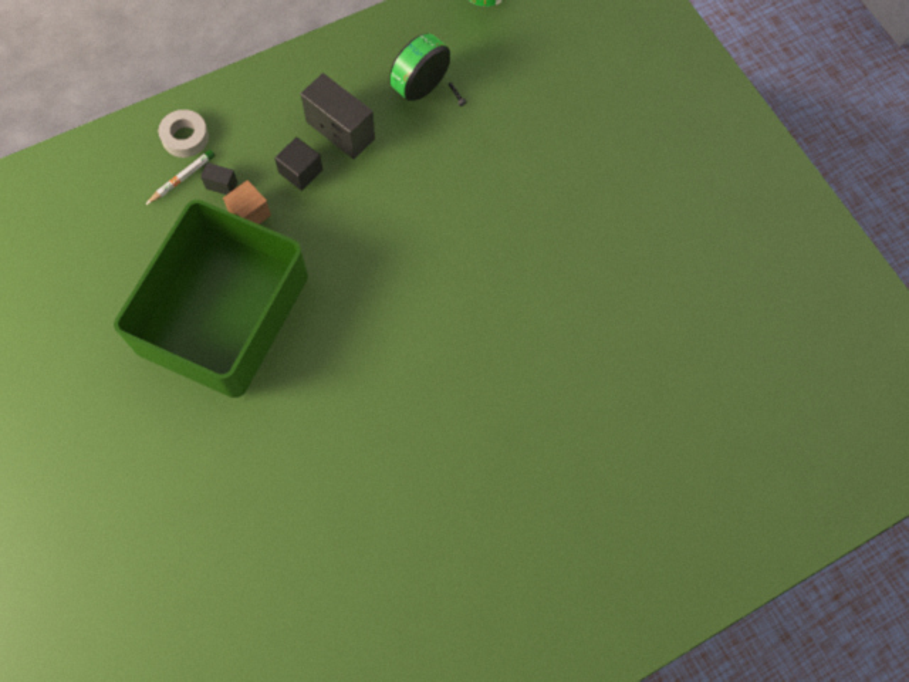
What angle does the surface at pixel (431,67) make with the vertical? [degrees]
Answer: 1
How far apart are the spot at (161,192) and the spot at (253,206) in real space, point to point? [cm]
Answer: 13.0
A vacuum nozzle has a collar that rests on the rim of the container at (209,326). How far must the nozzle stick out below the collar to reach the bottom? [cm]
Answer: 7.2
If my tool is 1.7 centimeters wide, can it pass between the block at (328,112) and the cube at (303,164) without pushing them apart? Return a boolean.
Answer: True
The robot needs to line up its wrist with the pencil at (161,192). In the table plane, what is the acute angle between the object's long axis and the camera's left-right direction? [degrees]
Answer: 45
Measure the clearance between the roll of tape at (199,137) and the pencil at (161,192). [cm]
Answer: 1.0
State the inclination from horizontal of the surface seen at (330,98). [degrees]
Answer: 0
